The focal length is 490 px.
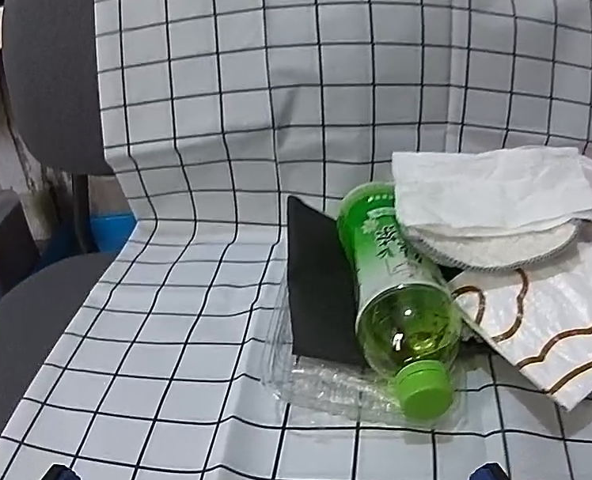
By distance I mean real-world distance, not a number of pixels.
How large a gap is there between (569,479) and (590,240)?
17.0 centimetres

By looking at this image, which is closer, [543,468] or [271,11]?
[543,468]

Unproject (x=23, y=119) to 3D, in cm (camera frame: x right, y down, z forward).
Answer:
(-28.7, -14.4, 45.8)

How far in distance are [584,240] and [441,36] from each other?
22.4cm

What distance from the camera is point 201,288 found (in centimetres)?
43.7

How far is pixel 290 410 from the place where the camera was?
0.301 meters

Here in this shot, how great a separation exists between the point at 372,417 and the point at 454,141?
0.983ft

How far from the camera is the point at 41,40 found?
434 mm

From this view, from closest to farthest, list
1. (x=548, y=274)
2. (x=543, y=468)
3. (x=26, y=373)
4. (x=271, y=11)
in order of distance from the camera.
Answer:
1. (x=543, y=468)
2. (x=548, y=274)
3. (x=26, y=373)
4. (x=271, y=11)

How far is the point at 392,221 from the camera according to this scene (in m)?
0.348

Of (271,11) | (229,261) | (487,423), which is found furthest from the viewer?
(229,261)

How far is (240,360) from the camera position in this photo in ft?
1.131

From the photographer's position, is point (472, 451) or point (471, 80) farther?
point (471, 80)

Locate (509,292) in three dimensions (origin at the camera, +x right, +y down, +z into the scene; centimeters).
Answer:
(14.1, 3.0, 30.0)

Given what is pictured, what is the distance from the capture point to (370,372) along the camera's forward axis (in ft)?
1.017

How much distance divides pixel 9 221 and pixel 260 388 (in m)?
0.844

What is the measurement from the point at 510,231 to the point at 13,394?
391 millimetres

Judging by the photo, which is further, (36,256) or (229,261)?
(36,256)

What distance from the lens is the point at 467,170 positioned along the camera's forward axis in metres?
0.360

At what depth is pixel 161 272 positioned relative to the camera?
46.3 cm

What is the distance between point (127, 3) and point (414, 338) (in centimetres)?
40.1

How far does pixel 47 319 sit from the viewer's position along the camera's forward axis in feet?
1.329

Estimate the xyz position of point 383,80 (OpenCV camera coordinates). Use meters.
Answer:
(0.080, -0.150, 0.430)
